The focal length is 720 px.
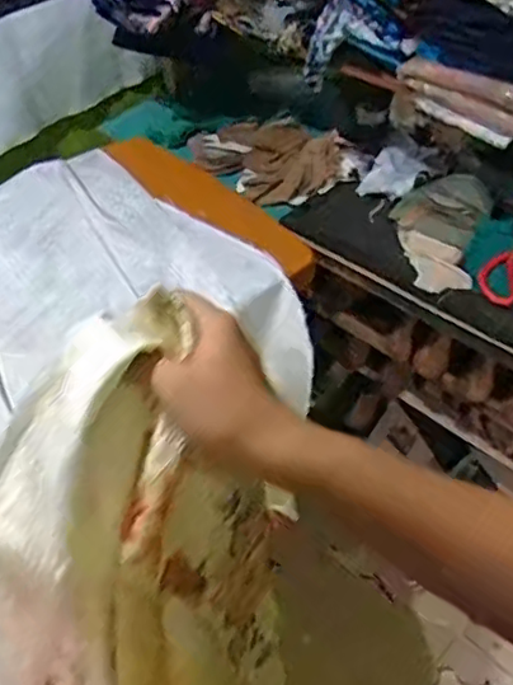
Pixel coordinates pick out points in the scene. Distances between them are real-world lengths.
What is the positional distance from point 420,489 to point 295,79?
3.770 ft

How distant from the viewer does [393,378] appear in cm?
148.7

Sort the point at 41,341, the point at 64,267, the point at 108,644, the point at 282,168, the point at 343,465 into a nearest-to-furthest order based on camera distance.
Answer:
the point at 343,465, the point at 108,644, the point at 41,341, the point at 64,267, the point at 282,168

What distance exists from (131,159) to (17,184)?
0.186 meters

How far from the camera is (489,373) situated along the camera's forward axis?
1.184 metres

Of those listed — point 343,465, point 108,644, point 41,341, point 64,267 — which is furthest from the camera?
point 64,267

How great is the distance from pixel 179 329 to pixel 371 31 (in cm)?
79.6

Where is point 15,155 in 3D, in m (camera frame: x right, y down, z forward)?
(-0.477, -0.370, 1.410)

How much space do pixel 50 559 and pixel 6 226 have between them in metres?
0.762

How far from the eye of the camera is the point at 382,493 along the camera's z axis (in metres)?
0.363

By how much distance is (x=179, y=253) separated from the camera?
953 millimetres

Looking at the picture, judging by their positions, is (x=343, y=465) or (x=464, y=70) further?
(x=464, y=70)

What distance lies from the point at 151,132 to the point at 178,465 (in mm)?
1272

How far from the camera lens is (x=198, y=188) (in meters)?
1.151

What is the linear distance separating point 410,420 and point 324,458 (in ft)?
4.246

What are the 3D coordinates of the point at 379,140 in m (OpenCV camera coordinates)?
(0.238, -0.391, 1.369)

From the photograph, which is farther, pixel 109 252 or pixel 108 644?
pixel 109 252

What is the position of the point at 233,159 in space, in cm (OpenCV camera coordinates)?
(-4.4, -34.1, 132.3)

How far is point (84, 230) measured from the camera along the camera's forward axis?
1007 millimetres

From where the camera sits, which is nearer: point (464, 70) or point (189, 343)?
point (189, 343)

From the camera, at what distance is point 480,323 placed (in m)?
1.008

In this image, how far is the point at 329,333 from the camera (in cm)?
151.7

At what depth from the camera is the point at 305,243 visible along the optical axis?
3.771ft
